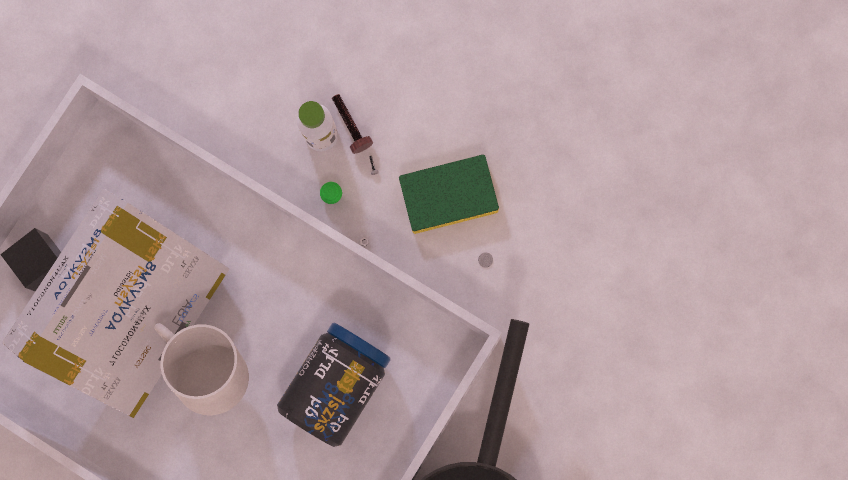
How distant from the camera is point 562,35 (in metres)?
1.734

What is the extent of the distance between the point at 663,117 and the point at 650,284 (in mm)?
210

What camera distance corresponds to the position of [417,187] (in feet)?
5.527

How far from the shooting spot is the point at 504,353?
156.2cm

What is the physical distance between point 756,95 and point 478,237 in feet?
1.278

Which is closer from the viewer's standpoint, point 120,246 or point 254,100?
point 120,246

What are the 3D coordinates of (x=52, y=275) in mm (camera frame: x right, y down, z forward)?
(-425, 41, 1574)

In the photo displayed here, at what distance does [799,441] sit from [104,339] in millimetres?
829

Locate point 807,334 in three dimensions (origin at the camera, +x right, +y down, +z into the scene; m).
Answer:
(0.464, 0.114, 1.665)

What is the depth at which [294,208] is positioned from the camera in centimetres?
163.7

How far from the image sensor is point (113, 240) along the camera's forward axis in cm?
155.1

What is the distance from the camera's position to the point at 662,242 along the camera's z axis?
1.689 meters

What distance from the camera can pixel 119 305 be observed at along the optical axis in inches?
62.18

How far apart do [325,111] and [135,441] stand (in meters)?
0.463

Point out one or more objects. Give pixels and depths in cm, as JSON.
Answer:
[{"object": "block", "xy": [32, 258], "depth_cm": 165.9}, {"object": "sponge", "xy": [449, 194], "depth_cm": 168.2}]

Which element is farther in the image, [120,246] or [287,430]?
[287,430]

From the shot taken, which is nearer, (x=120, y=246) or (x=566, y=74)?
(x=120, y=246)

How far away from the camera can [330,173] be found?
67.64 inches
